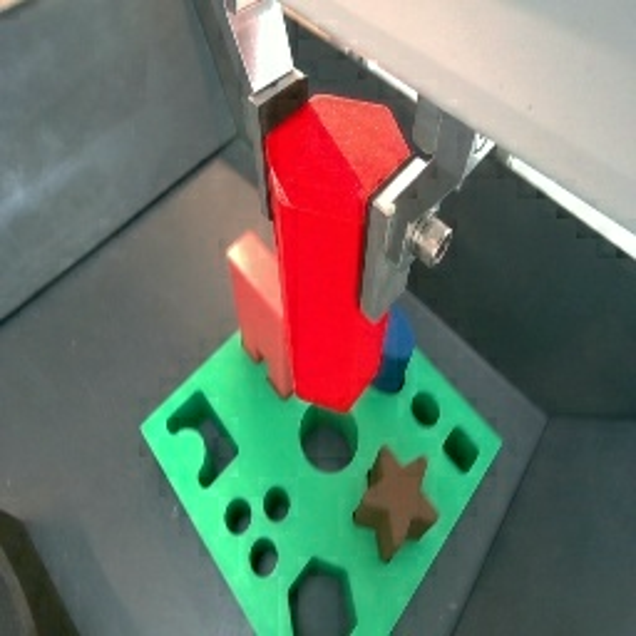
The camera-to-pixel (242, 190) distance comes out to 53.6 centimetres.
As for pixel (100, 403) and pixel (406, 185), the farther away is pixel (100, 403).
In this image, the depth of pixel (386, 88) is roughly 37.2 centimetres.
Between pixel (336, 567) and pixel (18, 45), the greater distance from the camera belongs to pixel (18, 45).
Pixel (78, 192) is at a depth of 47.0 centimetres.
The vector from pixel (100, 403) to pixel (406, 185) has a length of 39.4 centimetres.
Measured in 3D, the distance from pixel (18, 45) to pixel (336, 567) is 53.4 centimetres.
